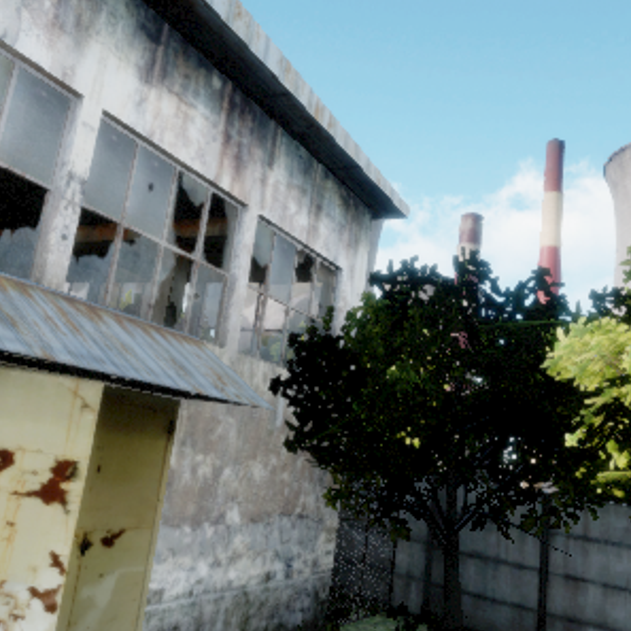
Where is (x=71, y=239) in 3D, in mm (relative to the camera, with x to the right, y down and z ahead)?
(-3202, -1011, 8512)

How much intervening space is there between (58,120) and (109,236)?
3.33m

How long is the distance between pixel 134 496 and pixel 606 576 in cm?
1254

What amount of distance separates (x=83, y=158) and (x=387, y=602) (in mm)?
15434

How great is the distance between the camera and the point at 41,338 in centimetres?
660

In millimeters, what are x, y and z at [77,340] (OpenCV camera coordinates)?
(-2620, 258, 7209)

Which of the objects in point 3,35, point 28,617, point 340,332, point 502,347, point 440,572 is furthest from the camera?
point 440,572

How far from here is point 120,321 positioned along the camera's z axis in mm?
8884

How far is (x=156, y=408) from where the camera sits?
33.1 feet

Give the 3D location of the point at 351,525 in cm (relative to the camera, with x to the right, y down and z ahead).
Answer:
(91, 603, 2032)

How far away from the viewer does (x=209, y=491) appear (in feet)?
37.4

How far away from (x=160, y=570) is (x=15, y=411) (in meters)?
5.42

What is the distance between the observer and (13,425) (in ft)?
19.1

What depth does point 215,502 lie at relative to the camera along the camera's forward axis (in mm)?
11572

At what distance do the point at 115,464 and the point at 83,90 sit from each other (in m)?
5.11

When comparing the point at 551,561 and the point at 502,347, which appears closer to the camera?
the point at 502,347

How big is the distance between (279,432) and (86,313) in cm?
600

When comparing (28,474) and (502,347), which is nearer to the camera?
(28,474)

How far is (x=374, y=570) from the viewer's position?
64.8 ft

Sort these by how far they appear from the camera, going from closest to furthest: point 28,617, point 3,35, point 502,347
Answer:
point 28,617, point 3,35, point 502,347

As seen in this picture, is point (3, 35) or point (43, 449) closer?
point (43, 449)

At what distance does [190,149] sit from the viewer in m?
10.6

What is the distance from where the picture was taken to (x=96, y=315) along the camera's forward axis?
847cm
